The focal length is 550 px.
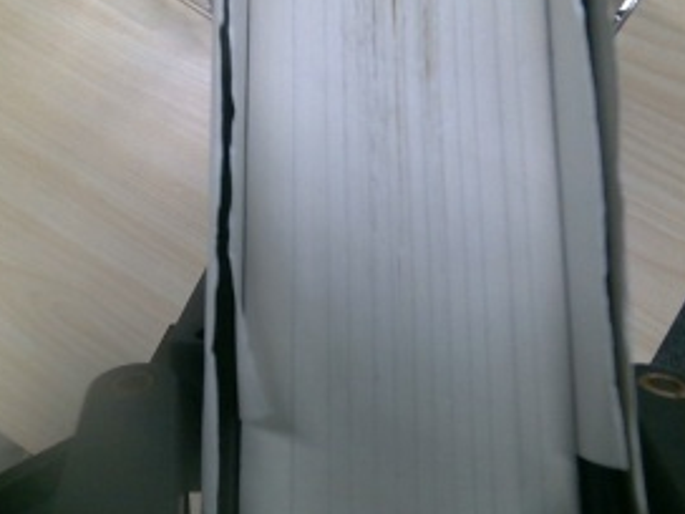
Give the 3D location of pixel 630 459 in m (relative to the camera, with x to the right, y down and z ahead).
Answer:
(0.032, 0.023, 0.063)

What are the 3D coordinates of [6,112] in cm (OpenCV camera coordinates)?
(-18.9, -8.1, 29.7)

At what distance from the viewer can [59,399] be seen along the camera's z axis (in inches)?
11.25

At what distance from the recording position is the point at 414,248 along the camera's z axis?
2.74 inches

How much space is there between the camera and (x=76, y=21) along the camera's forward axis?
0.299 m

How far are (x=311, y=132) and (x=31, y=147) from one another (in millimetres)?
284

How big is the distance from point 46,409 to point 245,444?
0.270 meters

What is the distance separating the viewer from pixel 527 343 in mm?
68

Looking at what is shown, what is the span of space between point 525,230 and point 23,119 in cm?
31.1

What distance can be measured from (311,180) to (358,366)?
0.080 ft

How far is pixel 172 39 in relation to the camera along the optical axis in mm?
298

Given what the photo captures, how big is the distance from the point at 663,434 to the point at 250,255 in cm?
5.3

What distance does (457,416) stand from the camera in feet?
0.221

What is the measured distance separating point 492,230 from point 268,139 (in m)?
0.031

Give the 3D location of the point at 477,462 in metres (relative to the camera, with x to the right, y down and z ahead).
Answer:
(0.016, 0.025, 0.067)

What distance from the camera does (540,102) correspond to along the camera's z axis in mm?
71

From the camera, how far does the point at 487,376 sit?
68mm

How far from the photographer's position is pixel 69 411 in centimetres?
28.5
